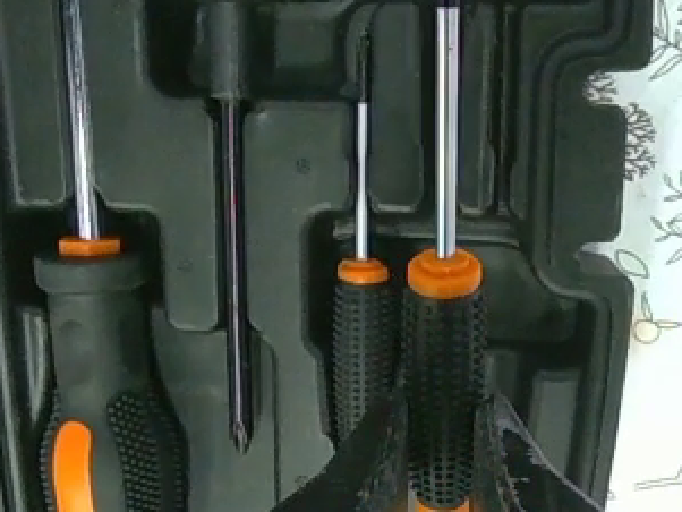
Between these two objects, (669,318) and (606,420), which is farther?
(669,318)

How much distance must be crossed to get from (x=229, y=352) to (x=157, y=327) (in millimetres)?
21

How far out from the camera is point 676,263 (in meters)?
0.200

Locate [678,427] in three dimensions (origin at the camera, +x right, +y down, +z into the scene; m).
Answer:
(0.082, 0.042, 0.207)

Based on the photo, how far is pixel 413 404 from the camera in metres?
0.142

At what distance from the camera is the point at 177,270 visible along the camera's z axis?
20.4 cm

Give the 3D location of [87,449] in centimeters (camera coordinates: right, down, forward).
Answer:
(-5.7, 4.4, 20.8)

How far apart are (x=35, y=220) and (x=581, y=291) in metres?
0.125

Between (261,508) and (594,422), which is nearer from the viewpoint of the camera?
(594,422)

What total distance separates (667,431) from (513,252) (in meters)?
0.065

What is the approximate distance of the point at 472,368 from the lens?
0.456ft

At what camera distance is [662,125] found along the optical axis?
0.640ft

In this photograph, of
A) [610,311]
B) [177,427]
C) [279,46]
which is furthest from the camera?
[177,427]

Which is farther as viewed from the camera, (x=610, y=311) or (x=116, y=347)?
(x=116, y=347)

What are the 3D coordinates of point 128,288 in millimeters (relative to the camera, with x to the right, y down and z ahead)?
(-47, 8, 206)

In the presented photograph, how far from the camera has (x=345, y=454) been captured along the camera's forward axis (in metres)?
0.112

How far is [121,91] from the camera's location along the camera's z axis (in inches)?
7.85

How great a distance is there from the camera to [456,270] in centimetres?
13.5

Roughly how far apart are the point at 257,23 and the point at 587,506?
13.5cm

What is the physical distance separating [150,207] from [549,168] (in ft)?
0.289

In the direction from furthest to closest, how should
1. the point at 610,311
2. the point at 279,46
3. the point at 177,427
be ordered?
1. the point at 177,427
2. the point at 279,46
3. the point at 610,311

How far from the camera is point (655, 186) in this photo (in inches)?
7.79

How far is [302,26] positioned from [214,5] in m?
0.019
